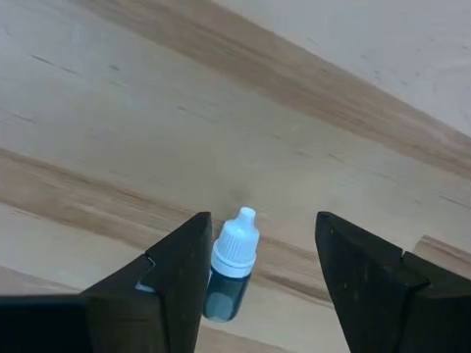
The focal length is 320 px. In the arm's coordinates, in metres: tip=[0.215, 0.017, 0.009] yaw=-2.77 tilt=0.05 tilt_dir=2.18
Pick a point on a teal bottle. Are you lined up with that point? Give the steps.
Teal bottle: pixel (226, 270)
Spot straight below the gripper: (266, 198)
Error right in the image ≈ -0.017 m
Error up in the image ≈ -0.020 m
Image right, in the arm's axes = (cos(yaw), sin(yaw)) = (cos(-2.77), sin(-2.77)) = (-0.932, -0.363)
Image up, in the arm's axes = (-sin(yaw), cos(yaw)) = (0.363, -0.932)
Move = error right × image right + error up × image up = -0.017 × (-0.932, -0.363) + (-0.020) × (0.363, -0.932) = (0.009, 0.025) m
New position = tip + move = (0.215, 0.017) + (0.009, 0.025) = (0.224, 0.042) m
Distance to move = √(0.009² + 0.025²) = 0.027 m
Lined up (within 0.02 m)? 0.027 ≥ 0.02, so no
